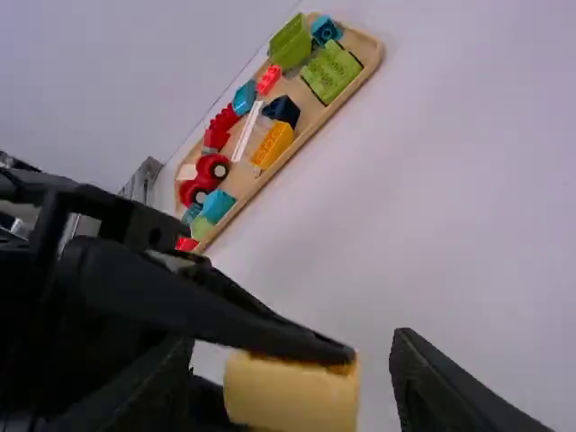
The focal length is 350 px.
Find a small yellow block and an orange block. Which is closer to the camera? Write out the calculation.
Small yellow block: at (292, 396), depth: about 8.2 cm
Orange block: at (272, 144), depth: about 42.6 cm
Depths: 8.2 < 42.6
Answer: small yellow block
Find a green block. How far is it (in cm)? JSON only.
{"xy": [330, 72], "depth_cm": 41.6}
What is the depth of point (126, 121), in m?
0.709
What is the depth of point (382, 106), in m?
0.359
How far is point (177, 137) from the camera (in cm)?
76.1
